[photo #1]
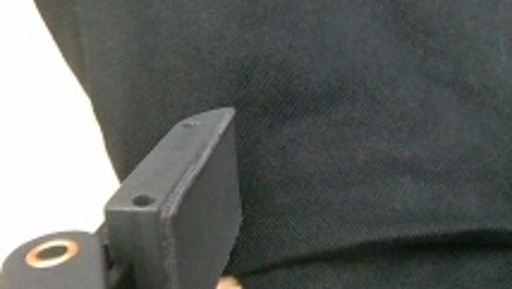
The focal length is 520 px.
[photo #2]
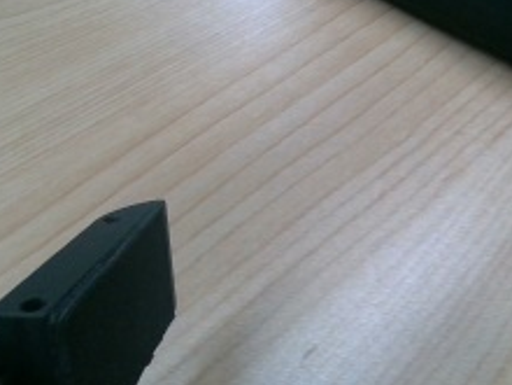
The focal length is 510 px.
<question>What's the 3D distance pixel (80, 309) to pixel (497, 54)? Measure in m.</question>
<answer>0.155 metres</answer>
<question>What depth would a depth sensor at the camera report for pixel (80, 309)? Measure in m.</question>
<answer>0.067 metres</answer>
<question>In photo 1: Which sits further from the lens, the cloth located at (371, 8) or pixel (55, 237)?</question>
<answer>the cloth located at (371, 8)</answer>
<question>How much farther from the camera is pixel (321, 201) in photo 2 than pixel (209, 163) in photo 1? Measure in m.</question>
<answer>0.052 metres</answer>
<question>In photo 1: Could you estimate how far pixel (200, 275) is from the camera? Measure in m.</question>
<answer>0.084 metres</answer>
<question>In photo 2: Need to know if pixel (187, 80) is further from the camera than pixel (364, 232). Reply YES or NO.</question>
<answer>YES</answer>
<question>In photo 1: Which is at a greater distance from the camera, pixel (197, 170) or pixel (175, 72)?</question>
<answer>pixel (175, 72)</answer>
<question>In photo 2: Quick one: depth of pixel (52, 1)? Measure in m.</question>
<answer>0.211 metres</answer>
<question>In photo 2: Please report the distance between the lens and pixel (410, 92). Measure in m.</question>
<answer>0.159 metres</answer>
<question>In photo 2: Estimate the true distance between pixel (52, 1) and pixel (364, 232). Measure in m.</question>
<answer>0.158 metres</answer>
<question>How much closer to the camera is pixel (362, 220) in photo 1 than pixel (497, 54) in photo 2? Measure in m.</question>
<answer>0.044 metres</answer>
